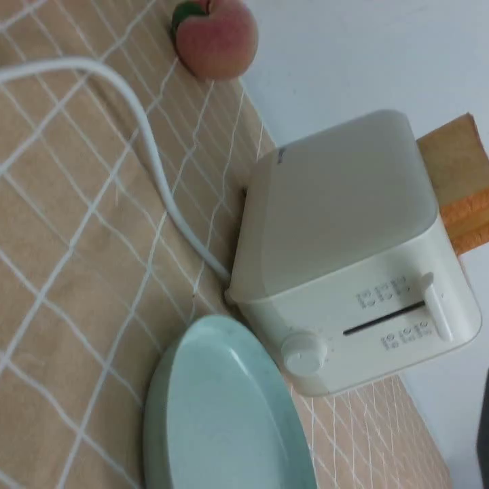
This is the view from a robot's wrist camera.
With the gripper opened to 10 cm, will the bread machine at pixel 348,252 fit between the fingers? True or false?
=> False
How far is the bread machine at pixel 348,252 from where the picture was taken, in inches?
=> 16.3 in
